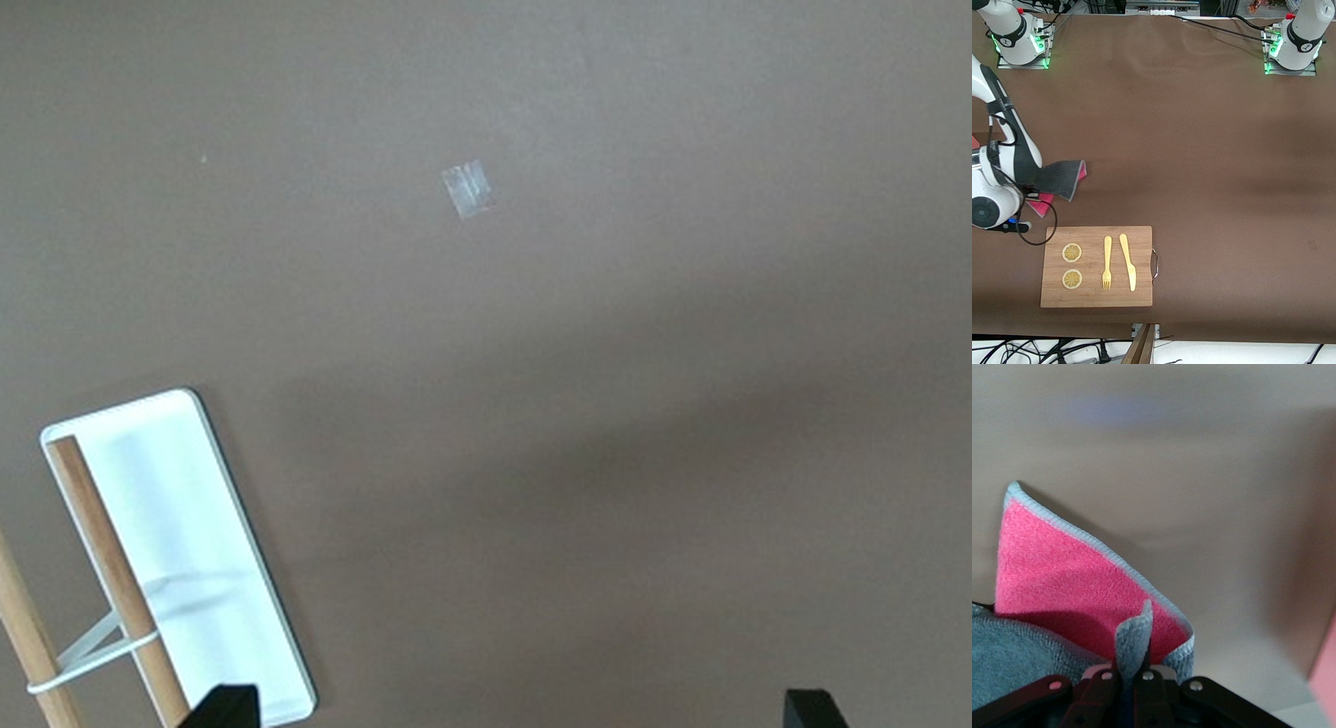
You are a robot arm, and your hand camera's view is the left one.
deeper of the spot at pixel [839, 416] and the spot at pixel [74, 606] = The spot at pixel [74, 606]
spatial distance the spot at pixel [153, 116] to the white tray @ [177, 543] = 0.273m
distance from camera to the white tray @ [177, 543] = 0.608m
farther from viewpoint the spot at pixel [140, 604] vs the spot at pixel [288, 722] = The spot at pixel [288, 722]
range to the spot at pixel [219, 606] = 0.614m
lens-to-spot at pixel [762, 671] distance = 0.579m
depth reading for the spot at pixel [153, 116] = 0.556m
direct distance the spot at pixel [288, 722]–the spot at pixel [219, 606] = 0.096m
